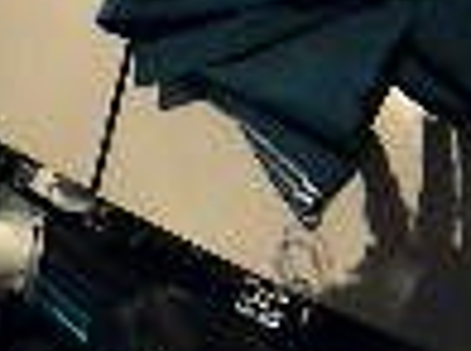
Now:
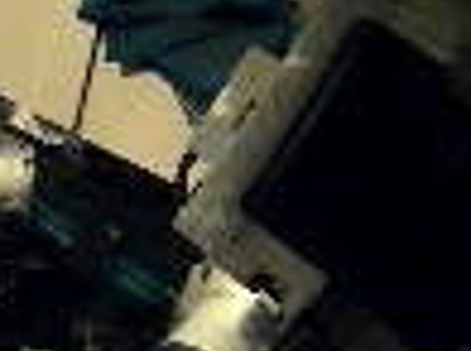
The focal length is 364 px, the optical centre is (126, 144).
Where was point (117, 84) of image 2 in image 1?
[156, 121]
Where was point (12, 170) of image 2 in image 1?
[16, 240]
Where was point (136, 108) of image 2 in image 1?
[186, 157]
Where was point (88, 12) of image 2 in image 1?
[109, 17]
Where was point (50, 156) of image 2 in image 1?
[67, 225]
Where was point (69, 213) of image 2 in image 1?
[81, 299]
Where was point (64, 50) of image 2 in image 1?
[84, 82]
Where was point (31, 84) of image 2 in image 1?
[41, 129]
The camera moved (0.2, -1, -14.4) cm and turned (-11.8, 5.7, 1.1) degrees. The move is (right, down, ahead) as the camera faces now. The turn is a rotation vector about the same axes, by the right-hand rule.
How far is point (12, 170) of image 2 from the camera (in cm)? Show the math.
Same point in image 1: (16, 240)
Lens distortion: too large to triangulate
Estimated depth ≈ 64.1 cm
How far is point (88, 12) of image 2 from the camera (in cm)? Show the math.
Same point in image 1: (109, 17)
Lens distortion: too large to triangulate
Estimated depth ≈ 39.6 cm
